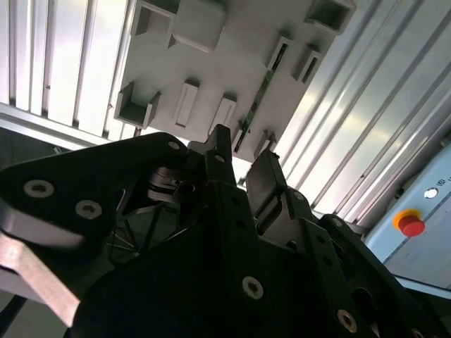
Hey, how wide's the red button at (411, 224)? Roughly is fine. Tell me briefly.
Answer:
Something like 3 centimetres.
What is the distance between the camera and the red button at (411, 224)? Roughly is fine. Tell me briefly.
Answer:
It's roughly 37 centimetres from the lens.
